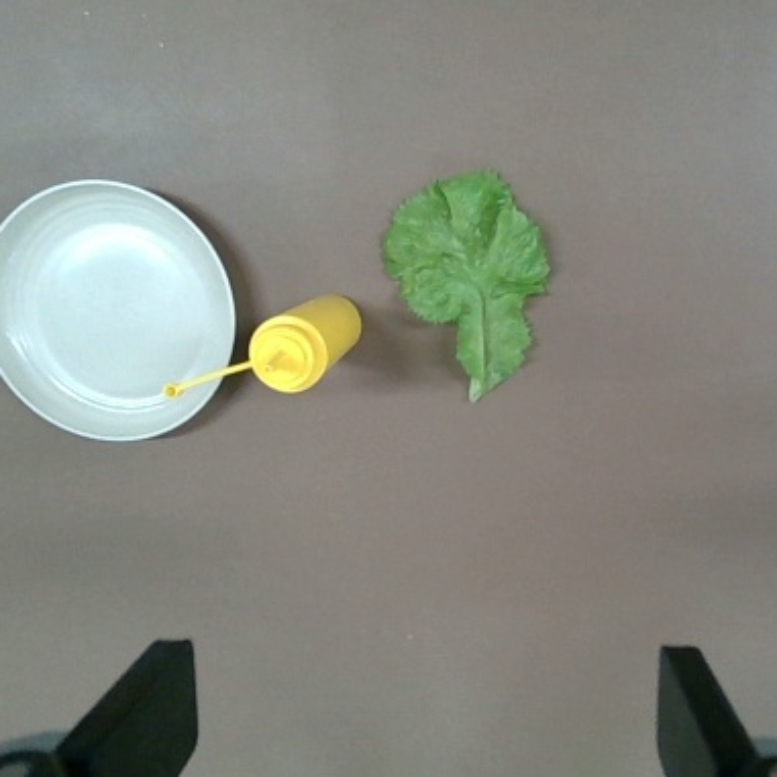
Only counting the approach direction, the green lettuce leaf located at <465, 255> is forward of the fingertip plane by seventeen inches.
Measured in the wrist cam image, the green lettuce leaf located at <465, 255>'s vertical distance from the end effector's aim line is four inches up.
